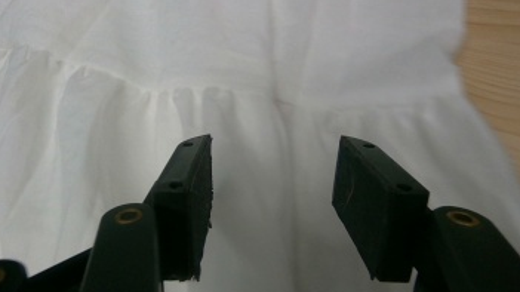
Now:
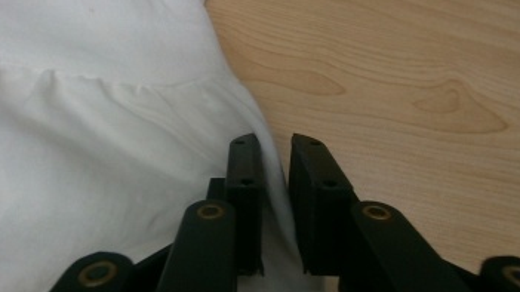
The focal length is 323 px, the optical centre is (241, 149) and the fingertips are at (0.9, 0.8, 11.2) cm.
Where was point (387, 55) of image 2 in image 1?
out of view
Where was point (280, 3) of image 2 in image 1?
[505, 54]
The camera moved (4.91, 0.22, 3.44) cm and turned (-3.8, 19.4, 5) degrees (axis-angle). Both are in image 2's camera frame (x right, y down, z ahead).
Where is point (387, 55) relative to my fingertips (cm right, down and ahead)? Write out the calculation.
Same point in image 1: out of view, so can't triangulate
Depth by eye: about 13.9 cm
Right of the camera = (x - centre x) * depth / focal length = (387 - 241) * 13.9 / 323 = 6.3 cm
Down from the camera = (y - centre y) * depth / focal length = (55 - 149) * 13.9 / 323 = -4.0 cm
Offset = (right, down, depth) - fingertips = (6.3, -4.0, 13.9) - (0.9, 0.8, 11.2) = (5.4, -4.8, 2.7) cm
Between the fingers? no
